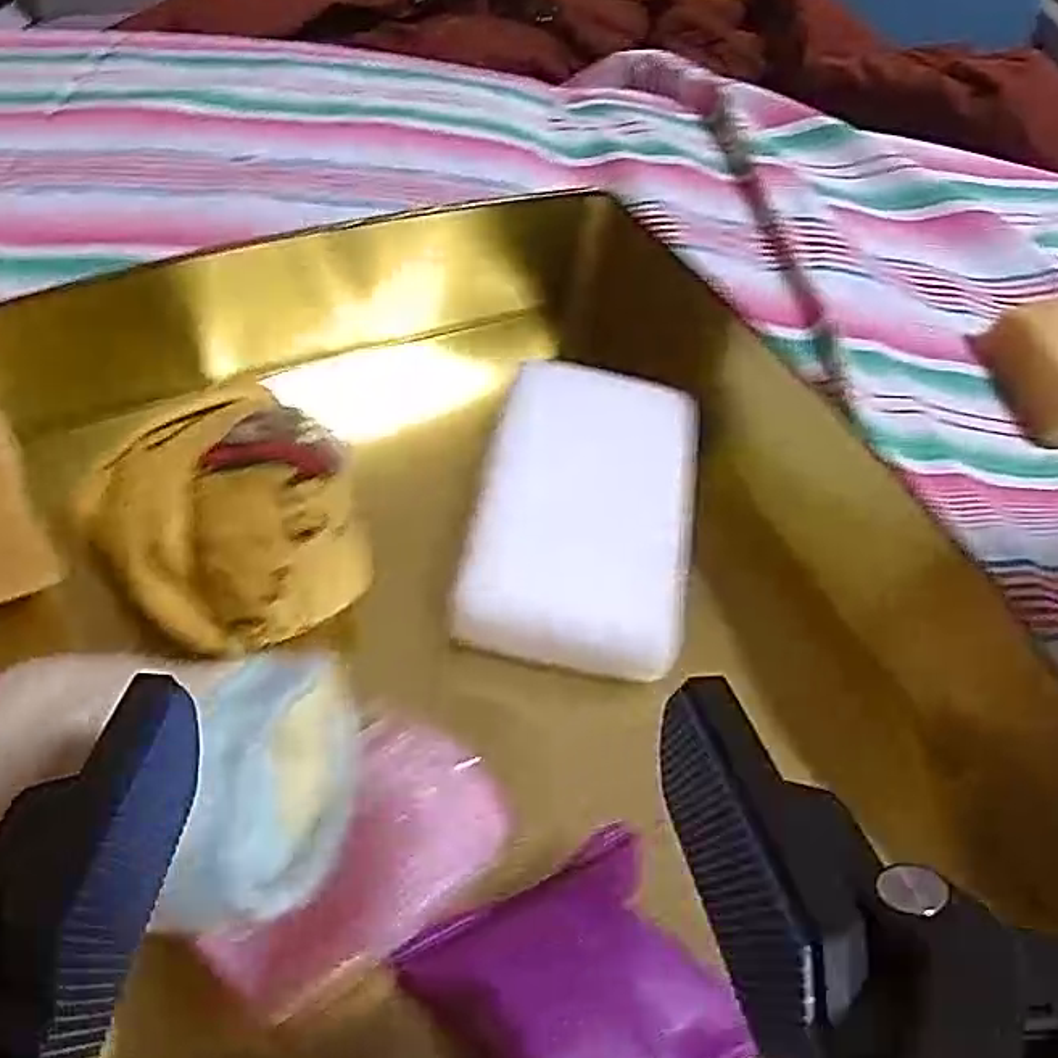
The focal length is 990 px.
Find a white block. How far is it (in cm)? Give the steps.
Location: (578, 535)
Edges: (480, 498), (688, 542)
Span in pixels = sqrt((688 - 480)**2 + (542 - 498)**2) = 213 px
Physical span ~ 5.8 cm
Depth = focal length * physical span / span in pixels = 990 * 5.8 / 213 = 27.0 cm
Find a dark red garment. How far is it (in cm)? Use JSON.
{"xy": [785, 33], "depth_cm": 75.5}
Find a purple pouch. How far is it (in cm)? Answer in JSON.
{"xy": [588, 1007], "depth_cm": 15.8}
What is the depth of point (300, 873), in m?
0.151
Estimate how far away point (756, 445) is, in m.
0.284
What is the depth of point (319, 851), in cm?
15.6
